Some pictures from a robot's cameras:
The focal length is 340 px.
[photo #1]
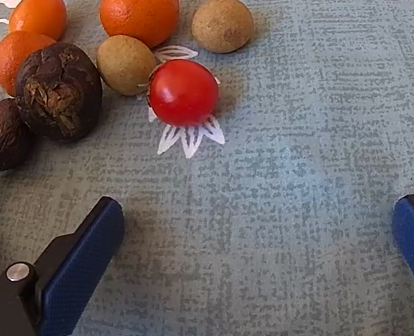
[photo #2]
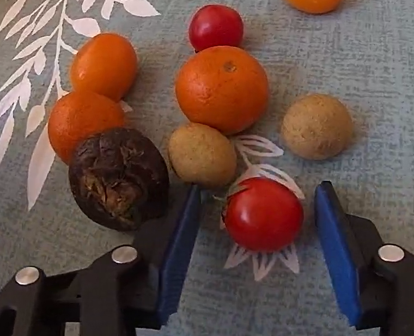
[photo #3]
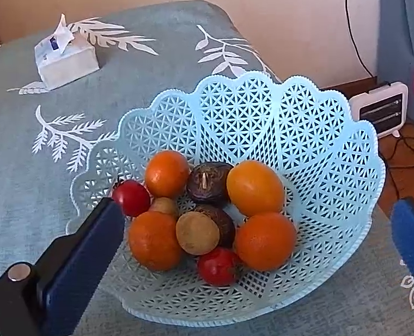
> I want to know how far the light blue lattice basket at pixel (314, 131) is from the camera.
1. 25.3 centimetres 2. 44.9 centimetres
1.
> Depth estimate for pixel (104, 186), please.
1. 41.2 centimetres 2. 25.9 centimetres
2.
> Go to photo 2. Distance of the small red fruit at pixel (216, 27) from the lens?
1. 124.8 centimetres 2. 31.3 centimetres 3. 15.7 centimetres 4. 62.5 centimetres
3.
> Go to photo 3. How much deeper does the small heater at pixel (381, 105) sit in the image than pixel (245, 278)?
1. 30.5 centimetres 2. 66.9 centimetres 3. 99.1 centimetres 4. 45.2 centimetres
3.
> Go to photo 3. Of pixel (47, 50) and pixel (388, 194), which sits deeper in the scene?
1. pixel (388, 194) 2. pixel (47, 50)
1.
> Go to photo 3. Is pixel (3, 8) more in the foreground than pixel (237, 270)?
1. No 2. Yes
1.
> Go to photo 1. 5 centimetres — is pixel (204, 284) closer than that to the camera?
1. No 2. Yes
1.
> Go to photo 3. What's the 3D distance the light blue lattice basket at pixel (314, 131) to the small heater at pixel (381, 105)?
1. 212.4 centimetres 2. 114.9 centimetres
2.
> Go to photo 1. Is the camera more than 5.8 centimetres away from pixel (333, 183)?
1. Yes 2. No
1.
